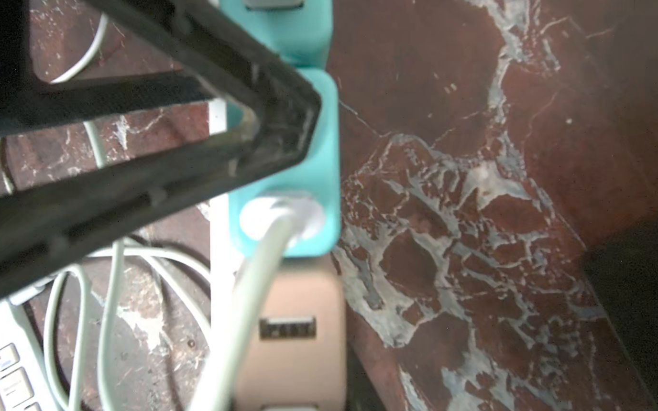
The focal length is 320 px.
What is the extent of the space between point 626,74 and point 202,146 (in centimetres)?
16.7

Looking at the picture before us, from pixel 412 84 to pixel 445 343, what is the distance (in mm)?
103

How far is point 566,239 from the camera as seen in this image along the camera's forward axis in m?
0.145

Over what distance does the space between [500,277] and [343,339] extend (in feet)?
0.321

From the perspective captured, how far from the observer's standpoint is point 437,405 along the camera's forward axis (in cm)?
15.0

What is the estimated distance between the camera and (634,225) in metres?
0.145

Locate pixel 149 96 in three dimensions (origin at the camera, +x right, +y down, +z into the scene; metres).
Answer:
(-0.058, -0.033, 0.095)

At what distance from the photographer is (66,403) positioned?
5.75 inches

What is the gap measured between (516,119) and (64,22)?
21.2 centimetres

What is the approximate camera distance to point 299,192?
0.236 feet

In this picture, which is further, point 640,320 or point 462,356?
point 462,356

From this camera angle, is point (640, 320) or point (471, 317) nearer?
point (640, 320)

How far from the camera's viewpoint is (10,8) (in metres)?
0.068

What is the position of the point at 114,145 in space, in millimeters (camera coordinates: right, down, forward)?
(-103, -27, 140)

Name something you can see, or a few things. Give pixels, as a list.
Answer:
- beige charger (291, 360)

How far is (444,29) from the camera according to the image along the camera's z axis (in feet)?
0.454

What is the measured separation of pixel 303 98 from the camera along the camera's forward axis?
0.206 feet
